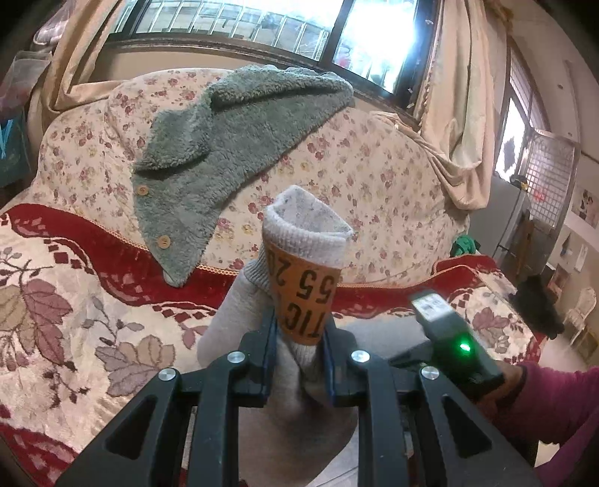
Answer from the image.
Question: Tell me the distance between the camera and the spot at pixel <427, 275>. Answer in inches.
Answer: roughly 29.2 in

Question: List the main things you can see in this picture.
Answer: Gripper, grey fabric, sofa, fuzzy cloth, window, curtains, person's arm, device with green light

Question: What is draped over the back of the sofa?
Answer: A fuzzy grey-green cloth with buttons

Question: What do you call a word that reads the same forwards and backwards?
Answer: A palindrome

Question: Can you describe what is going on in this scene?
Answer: A black two-fingered gripper is holding up a light grey piece of fabric with an orange patch in a lived-in room. Behind it is a sofa with floral covers, below a window with beige curtains. At the right, a person's arm in a dark pink sleeve reaches in near a device with a green light.

